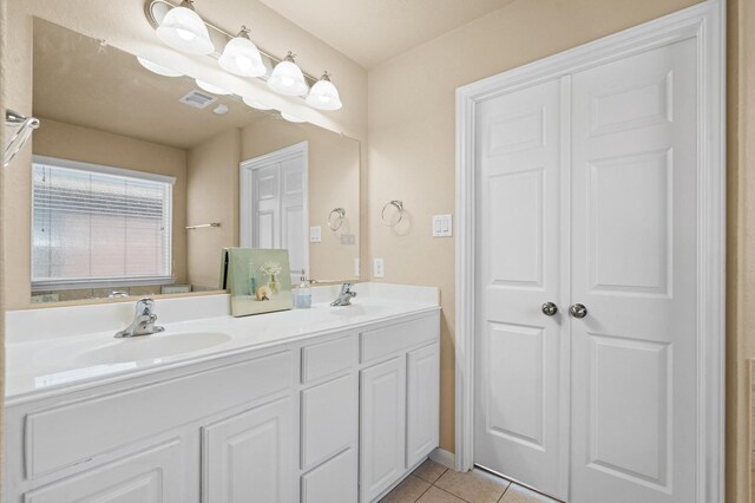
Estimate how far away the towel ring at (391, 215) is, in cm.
218.8
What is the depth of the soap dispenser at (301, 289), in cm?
187.2
